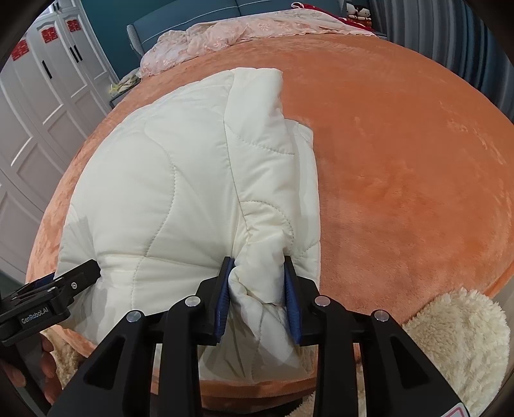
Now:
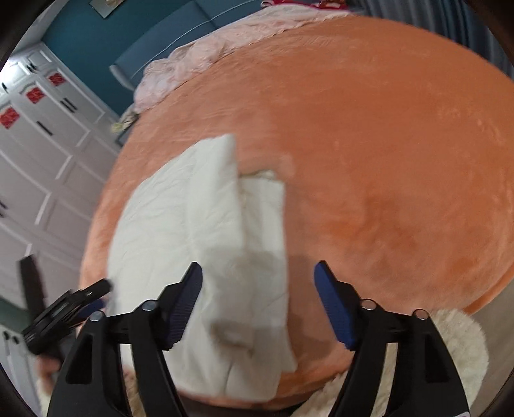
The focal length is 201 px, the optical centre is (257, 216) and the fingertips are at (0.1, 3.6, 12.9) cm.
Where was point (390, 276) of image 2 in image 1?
[417, 240]
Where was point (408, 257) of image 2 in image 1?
[432, 226]
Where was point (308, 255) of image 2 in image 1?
[328, 207]
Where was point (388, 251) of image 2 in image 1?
[413, 217]
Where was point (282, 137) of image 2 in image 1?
[301, 106]
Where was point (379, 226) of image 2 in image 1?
[402, 192]
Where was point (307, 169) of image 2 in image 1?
[327, 133]
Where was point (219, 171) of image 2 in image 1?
[272, 96]
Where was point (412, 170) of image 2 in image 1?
[428, 155]
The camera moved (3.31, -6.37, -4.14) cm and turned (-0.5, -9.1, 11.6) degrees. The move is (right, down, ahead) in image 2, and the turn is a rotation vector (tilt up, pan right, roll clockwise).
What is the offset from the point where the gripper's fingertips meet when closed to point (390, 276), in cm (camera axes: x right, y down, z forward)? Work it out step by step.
Match in image 1: (417, 240)
Lens distortion: too large to triangulate
Depth by eye ≈ 14.7 cm
Right of the camera ≈ 12.1 cm
Down from the camera ≈ 5.4 cm
Offset = (right, down, depth) - fingertips = (12.1, 5.4, 14.7) - (0.1, 3.6, 12.9) = (12.0, 1.8, 1.8) cm
Would closing now pinch that exact spot? no
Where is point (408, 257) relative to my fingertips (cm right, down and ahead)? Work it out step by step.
Match in image 1: (432, 226)
Lens distortion: too large to triangulate
Depth by eye ≈ 14.5 cm
Right of the camera ≈ 14.1 cm
Down from the camera ≈ 3.9 cm
Offset = (right, down, depth) - fingertips = (14.1, 3.9, 14.5) - (0.1, 3.6, 12.9) = (14.0, 0.3, 1.6) cm
Would closing now pinch that exact spot? no
